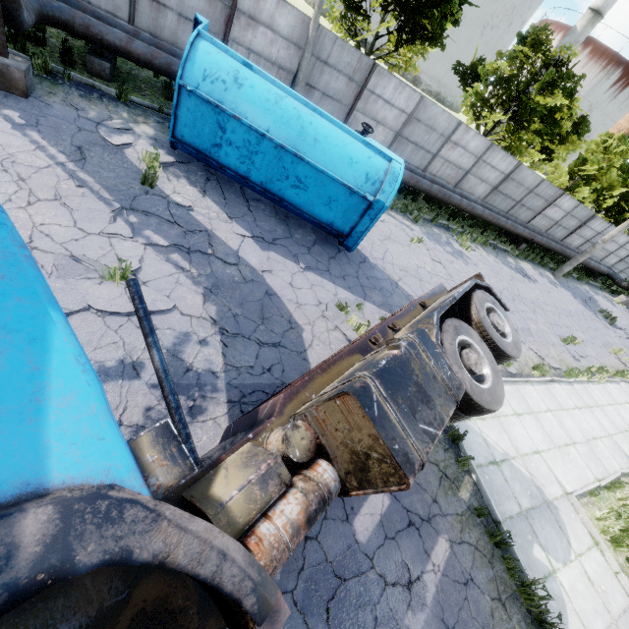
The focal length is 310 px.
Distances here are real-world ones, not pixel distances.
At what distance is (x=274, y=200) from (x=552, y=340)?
43.6 feet

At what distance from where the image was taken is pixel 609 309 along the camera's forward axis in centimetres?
2353

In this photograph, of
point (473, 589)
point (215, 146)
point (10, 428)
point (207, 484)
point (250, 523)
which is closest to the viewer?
point (10, 428)

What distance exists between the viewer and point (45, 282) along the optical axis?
1.61 meters

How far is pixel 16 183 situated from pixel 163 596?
284 inches

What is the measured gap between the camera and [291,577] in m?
4.02

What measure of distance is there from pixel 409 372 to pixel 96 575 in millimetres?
2356

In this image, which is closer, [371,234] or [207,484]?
[207,484]

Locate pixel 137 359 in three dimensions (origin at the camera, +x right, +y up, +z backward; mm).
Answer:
(-2693, -679, -4773)

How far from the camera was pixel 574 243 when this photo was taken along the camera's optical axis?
90.5 feet

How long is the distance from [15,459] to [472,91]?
23.5 m

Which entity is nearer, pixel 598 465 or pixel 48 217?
pixel 48 217

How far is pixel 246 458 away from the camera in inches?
92.4

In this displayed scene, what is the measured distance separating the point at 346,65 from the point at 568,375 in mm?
15149

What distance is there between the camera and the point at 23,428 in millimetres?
1277

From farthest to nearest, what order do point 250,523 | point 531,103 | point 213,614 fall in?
point 531,103 → point 250,523 → point 213,614

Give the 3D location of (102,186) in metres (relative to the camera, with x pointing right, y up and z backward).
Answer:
(-4.45, 2.69, -6.60)

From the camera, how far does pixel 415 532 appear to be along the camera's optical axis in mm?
5199

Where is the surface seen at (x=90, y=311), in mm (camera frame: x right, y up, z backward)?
(-3477, 53, -4891)

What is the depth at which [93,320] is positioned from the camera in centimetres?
482

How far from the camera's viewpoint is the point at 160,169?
7.57m

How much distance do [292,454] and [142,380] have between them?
325 centimetres

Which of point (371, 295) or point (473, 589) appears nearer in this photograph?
point (473, 589)
